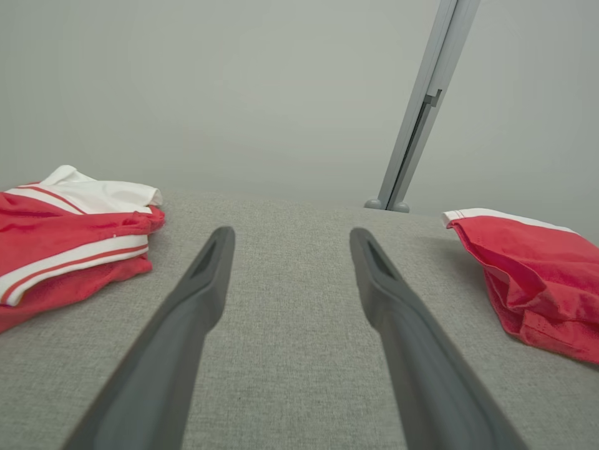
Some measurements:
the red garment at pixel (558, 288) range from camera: 23.6 cm
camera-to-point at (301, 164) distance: 66.6 cm
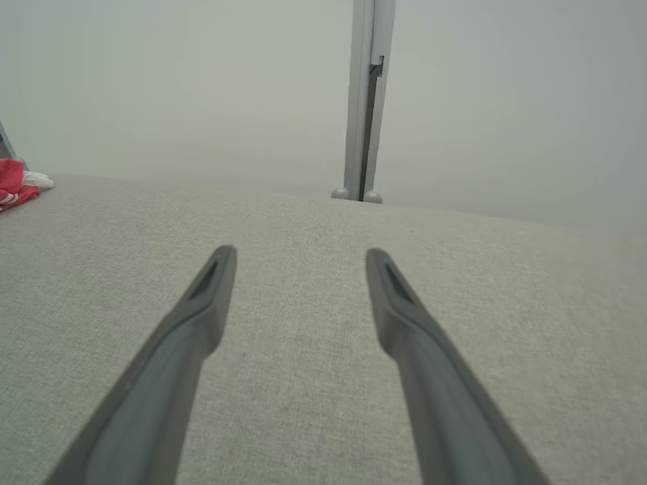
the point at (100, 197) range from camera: 41.2 cm
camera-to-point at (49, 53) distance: 67.9 cm
